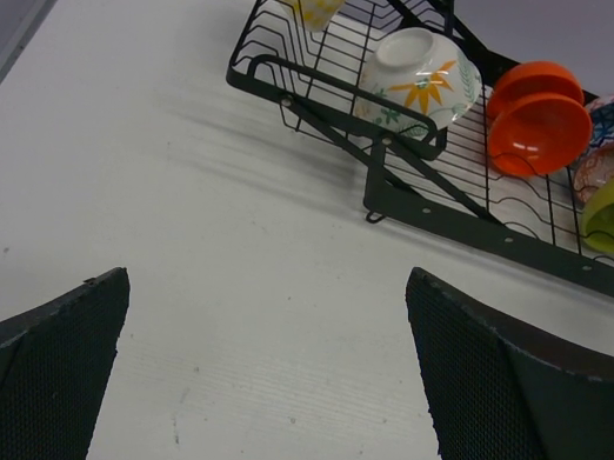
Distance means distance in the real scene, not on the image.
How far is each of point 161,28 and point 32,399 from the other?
0.545 m

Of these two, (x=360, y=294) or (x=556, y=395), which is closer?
(x=556, y=395)

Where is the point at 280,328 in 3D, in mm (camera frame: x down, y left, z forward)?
(90, 25, 420)

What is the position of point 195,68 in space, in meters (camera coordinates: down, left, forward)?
(-0.189, 0.130, 0.528)

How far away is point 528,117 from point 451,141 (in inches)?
3.61

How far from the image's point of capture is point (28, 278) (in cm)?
37.0

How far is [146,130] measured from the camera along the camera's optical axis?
471 millimetres

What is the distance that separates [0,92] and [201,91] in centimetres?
20.2

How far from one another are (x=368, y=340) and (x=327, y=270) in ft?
0.259

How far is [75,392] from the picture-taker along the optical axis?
104 mm

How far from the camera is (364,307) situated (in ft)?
1.502

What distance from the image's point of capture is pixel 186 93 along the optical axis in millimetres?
509

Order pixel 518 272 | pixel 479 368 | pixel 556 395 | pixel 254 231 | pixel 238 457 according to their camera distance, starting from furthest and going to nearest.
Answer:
pixel 518 272, pixel 254 231, pixel 238 457, pixel 479 368, pixel 556 395

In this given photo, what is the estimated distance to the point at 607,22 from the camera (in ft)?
2.089

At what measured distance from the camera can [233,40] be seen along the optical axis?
56.8 centimetres

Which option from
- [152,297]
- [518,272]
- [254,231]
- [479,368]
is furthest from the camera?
[518,272]

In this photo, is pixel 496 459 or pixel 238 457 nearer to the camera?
pixel 496 459

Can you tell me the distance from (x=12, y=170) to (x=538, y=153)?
0.583 m

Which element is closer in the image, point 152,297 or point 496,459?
point 496,459

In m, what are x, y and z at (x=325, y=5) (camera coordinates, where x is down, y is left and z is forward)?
(-0.224, -0.018, 0.454)

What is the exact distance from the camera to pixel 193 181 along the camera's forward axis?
0.461 m

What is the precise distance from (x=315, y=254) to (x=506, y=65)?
368 mm

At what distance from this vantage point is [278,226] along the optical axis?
18.46 inches
